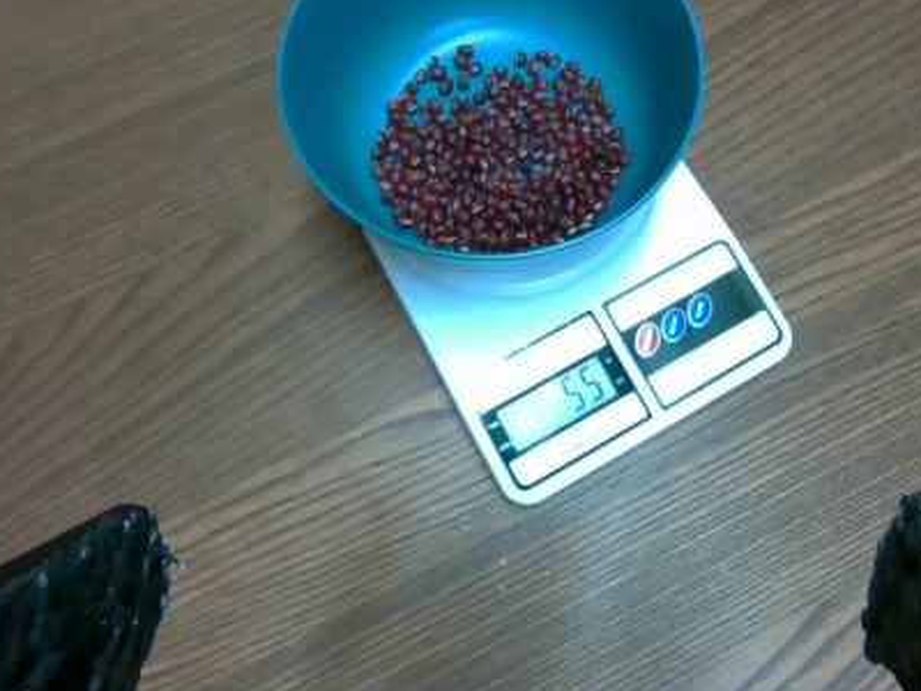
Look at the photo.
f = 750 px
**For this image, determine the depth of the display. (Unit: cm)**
The camera is 33.6 centimeters from the display.

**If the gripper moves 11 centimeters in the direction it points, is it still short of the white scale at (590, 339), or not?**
Yes.

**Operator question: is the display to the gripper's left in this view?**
No.

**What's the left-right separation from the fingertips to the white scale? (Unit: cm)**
2.8 centimeters right, more or less.

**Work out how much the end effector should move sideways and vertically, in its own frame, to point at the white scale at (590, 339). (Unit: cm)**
Shift 2.8 centimeters right and 10.0 centimeters down.

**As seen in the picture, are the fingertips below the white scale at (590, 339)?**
Yes.

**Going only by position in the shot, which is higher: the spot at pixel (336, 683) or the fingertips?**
The fingertips are higher in the shot.

